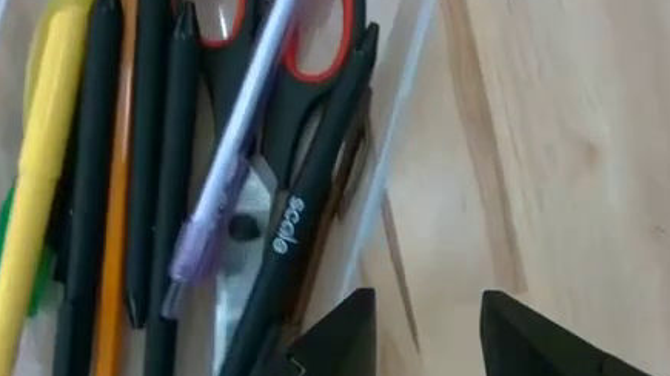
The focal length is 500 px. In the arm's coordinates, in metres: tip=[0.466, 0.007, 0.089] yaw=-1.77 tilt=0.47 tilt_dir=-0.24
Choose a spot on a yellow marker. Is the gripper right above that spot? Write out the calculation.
Yellow marker: pixel (34, 205)
Going straight down, the gripper lands at: (408, 301)
Error right in the image ≈ -0.121 m
Error up in the image ≈ 0.031 m
Image right, in the arm's axes = (cos(yaw), sin(yaw)) = (cos(-1.77), sin(-1.77)) = (-0.198, -0.980)
Image up, in the arm's axes = (-sin(yaw), cos(yaw)) = (0.980, -0.198)
Move = error right × image right + error up × image up = -0.121 × (-0.198, -0.980) + 0.031 × (0.980, -0.198) = (0.054, 0.112) m
New position = tip + move = (0.466, 0.007) + (0.054, 0.112) = (0.520, 0.119) m
Distance to move = √(0.054² + 0.112²) = 0.124 m
Lined up (within 0.02 m)? 0.124 ≥ 0.02, so no
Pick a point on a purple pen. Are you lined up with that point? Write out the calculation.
Purple pen: pixel (234, 142)
Going straight down, the gripper lands at: (408, 301)
Error right in the image ≈ -0.060 m
Error up in the image ≈ 0.053 m
Image right, in the arm's axes = (cos(yaw), sin(yaw)) = (cos(-1.77), sin(-1.77)) = (-0.198, -0.980)
Image up, in the arm's axes = (-sin(yaw), cos(yaw)) = (0.980, -0.198)
Move = error right × image right + error up × image up = -0.060 × (-0.198, -0.980) + 0.053 × (0.980, -0.198) = (0.064, 0.048) m
New position = tip + move = (0.466, 0.007) + (0.064, 0.048) = (0.530, 0.055) m
Distance to move = √(0.064² + 0.048²) = 0.080 m
Lined up (within 0.02 m)? 0.080 ≥ 0.02, so no
